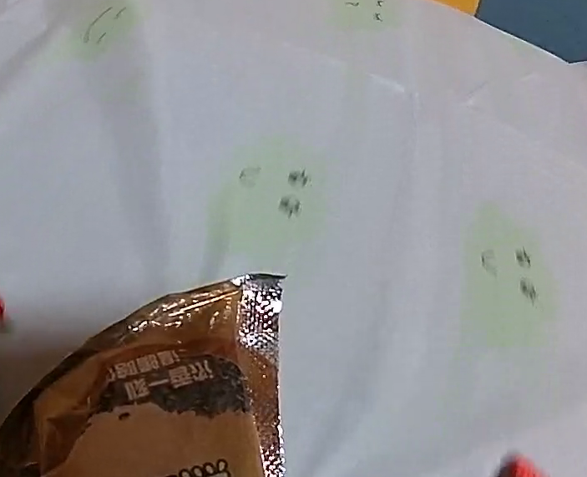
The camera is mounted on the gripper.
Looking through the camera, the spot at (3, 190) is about 0.169 m away.
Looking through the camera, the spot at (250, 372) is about 0.108 m away.
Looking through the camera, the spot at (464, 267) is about 0.181 m away.
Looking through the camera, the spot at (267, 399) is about 0.106 m away.
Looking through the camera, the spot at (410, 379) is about 0.148 m away.
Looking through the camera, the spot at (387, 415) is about 0.139 m away.
